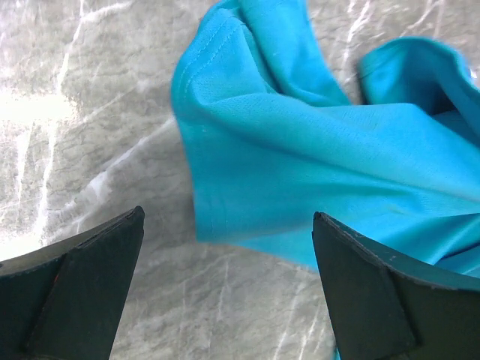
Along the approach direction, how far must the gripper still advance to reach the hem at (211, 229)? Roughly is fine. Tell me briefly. Around 2cm forward.
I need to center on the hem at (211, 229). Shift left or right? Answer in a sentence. I'd say left.
